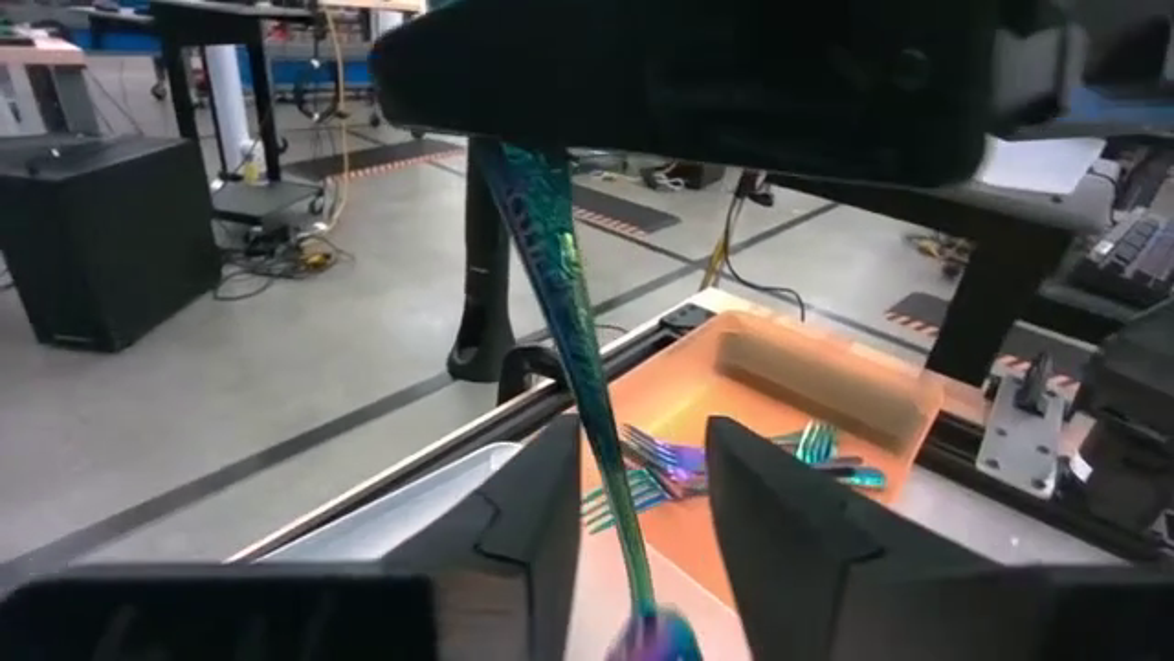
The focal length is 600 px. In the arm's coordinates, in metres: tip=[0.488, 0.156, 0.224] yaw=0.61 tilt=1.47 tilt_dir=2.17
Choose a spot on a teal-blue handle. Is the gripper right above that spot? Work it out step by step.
Teal-blue handle: pixel (571, 314)
Going straight down, the gripper lands at: (647, 439)
Error right in the image ~ -0.017 m
Error up in the image ~ 0.000 m
Image right, in the arm's axes = (cos(yaw), sin(yaw)) = (cos(0.61), sin(0.61)) = (0.820, 0.573)
Image up, in the arm's axes = (-sin(yaw), cos(yaw)) = (-0.573, 0.820)
Move = error right * image right + error up * image up = -0.017 * (0.820, 0.573) + 0.000 * (-0.573, 0.820) = (-0.014, -0.010) m
Goal = tip + move = (0.488, 0.156) + (-0.014, -0.010) = (0.474, 0.146) m
Distance to move = sqrt((-0.014)**2 + (-0.010)**2) = 0.017 m
Lined up (within 0.02 m)? 0.017 < 0.02, so yes
